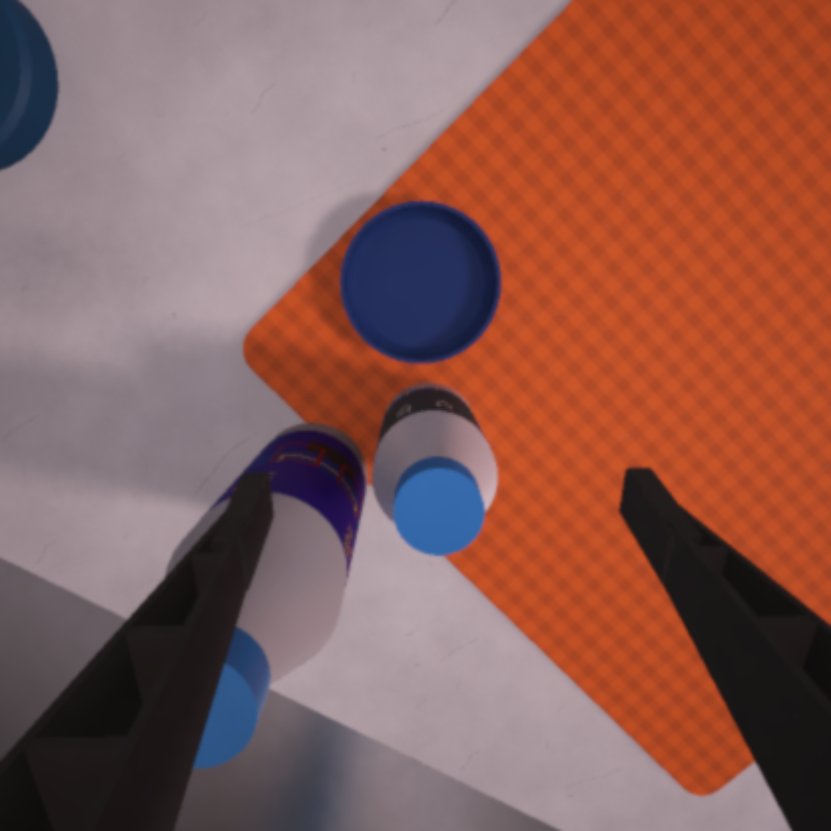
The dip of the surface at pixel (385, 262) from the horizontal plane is 0 deg.
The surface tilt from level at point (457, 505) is 0 deg.
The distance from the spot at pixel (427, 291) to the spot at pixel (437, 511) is 0.126 m.
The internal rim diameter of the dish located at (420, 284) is 0.072 m.
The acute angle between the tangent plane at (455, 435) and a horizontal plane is 63 deg.
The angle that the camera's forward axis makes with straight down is 13 deg.
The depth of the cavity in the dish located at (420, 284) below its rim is 0.011 m.
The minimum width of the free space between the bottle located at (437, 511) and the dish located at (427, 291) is 0.012 m.
